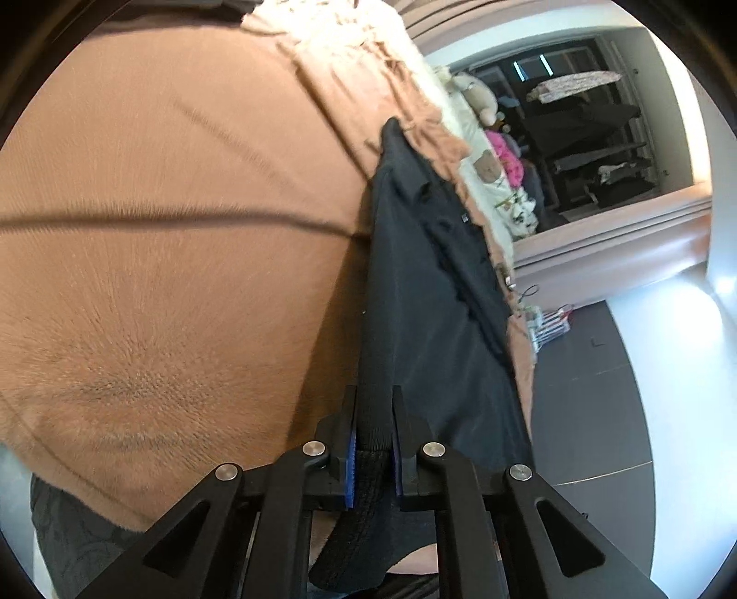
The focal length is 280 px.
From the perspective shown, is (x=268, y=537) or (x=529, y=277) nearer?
(x=268, y=537)

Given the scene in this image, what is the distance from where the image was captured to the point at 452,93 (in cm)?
115.4

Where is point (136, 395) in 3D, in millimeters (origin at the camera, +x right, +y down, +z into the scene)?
(-88, 29, 76)

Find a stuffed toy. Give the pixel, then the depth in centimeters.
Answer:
(479, 95), 112.5 centimeters

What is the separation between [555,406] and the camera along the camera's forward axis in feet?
4.87

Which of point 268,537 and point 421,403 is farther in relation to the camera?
point 421,403

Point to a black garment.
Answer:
[429,295]

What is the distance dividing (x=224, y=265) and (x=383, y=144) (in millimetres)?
345

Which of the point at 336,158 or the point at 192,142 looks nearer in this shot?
the point at 192,142

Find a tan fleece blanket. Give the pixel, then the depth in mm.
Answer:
(175, 258), 103 mm

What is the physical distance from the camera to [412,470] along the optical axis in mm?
72

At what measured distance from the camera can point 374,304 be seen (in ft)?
0.53

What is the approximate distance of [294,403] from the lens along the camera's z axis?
140 mm

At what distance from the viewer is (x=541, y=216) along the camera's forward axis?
1671mm

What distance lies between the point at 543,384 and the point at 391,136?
6.072 ft

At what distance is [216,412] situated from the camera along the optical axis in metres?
0.10

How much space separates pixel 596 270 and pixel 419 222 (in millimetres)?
1902

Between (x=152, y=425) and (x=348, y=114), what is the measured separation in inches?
15.69

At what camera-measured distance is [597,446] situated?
1131 mm

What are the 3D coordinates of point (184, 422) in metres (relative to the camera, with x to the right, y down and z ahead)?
(-0.074, 0.041, 0.090)
